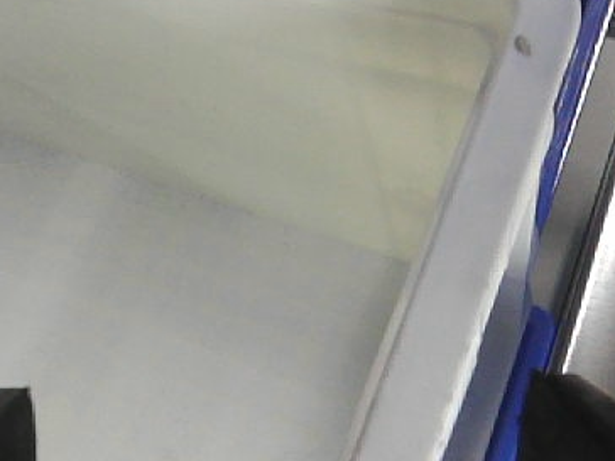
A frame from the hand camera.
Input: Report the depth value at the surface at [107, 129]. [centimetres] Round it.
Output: About 40 centimetres.
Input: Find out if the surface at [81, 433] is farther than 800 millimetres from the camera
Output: Nope.
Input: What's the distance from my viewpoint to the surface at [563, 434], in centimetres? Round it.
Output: About 11 centimetres.
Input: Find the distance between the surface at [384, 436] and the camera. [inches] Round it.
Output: About 7 inches.
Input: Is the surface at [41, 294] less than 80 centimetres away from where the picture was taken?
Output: Yep.
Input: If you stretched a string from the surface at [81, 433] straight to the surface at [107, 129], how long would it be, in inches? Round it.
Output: About 6 inches.
